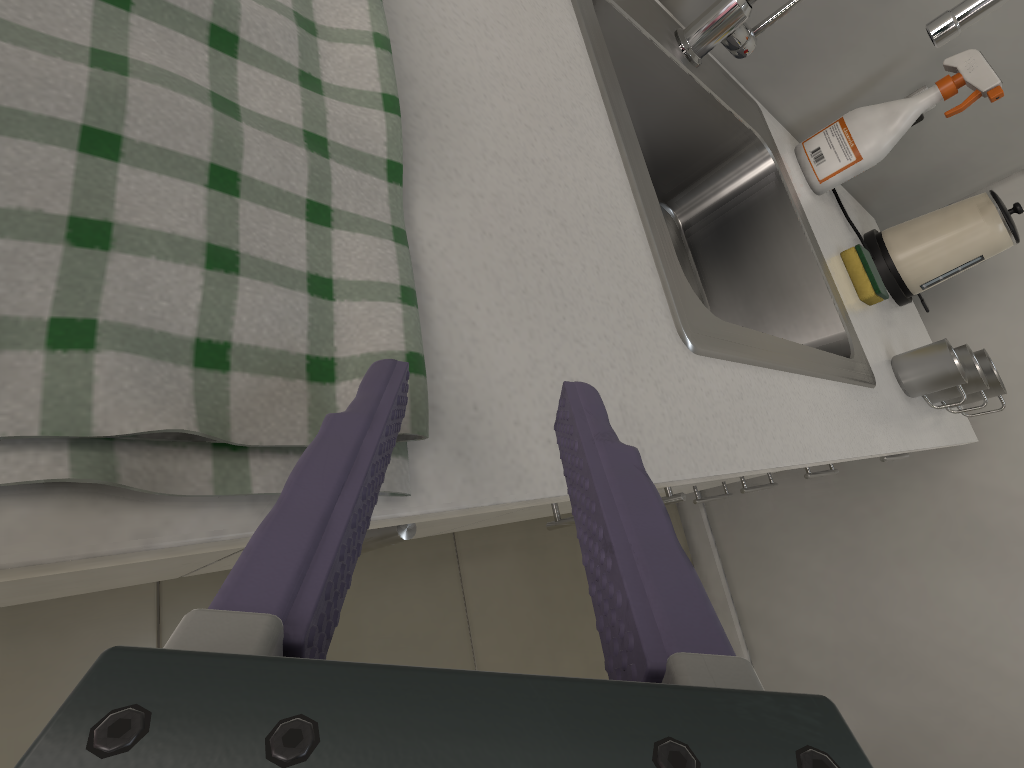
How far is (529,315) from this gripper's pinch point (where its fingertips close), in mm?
123

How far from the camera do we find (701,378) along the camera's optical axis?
39.3 centimetres

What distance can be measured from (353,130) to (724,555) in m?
1.940

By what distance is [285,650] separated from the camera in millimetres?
72

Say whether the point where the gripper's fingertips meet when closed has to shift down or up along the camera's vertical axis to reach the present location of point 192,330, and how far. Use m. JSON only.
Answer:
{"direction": "up", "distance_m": 0.020}

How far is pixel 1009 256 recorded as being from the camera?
136.4cm

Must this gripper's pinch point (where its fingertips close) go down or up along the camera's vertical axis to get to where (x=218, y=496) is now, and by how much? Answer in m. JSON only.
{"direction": "down", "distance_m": 0.028}

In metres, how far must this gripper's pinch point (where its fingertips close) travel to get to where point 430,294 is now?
0.088

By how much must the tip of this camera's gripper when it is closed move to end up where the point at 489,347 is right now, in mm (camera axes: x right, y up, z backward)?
(-2, 21, -85)

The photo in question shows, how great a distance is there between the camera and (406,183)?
0.837ft

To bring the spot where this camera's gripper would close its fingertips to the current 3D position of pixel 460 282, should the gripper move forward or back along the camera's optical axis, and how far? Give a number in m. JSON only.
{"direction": "forward", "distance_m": 0.088}

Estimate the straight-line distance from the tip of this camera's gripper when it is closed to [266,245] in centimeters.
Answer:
9.5

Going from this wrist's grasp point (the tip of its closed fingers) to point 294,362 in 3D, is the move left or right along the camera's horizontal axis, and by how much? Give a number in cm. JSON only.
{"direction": "left", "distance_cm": 6.4}

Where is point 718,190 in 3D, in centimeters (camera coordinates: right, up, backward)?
(34.3, 32.1, -89.2)

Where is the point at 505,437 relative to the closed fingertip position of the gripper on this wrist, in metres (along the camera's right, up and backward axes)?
(0.006, -0.020, -0.071)

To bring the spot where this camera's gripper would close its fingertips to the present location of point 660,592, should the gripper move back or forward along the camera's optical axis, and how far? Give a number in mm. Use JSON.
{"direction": "back", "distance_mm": 81}

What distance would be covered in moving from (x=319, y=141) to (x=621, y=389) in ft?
0.659

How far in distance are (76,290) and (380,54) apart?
173mm

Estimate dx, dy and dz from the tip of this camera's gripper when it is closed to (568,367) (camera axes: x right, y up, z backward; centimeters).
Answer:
(3.9, 1.2, -12.1)

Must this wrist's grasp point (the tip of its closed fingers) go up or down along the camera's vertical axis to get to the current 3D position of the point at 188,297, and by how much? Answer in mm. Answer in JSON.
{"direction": "up", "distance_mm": 30}
